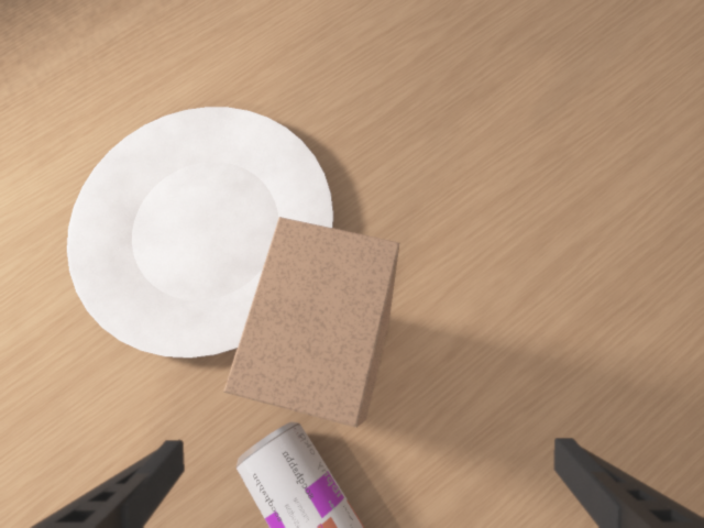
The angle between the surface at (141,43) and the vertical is 90 degrees.
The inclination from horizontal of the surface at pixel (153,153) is 17 degrees.
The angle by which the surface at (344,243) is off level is 0 degrees.
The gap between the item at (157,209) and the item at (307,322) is 1.1 cm.
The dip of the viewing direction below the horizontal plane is 72 degrees.
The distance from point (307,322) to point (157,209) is 28.2 cm.
